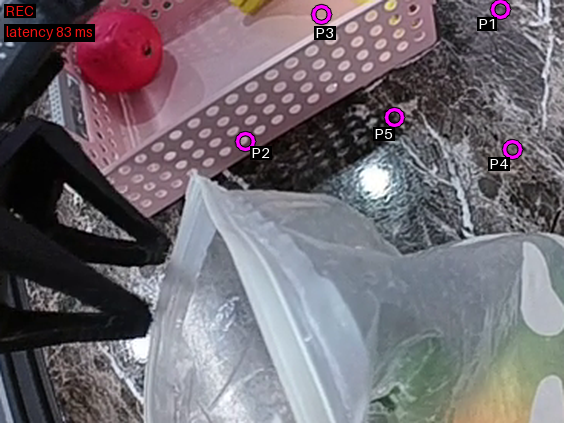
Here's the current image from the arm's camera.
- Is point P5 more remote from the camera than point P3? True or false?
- false
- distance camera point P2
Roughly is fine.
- Relative to the camera, point P2 sits at a depth of 15 inches.
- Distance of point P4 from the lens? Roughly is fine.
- The z-distance from the camera to point P4 is 13 inches.
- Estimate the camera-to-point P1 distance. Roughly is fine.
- The range from the camera to point P1 is 14 inches.
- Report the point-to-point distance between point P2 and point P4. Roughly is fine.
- The actual distance between point P2 and point P4 is close to 7 inches.
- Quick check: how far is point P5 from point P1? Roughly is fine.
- The estimated distance from point P1 to point P5 is 5 inches.
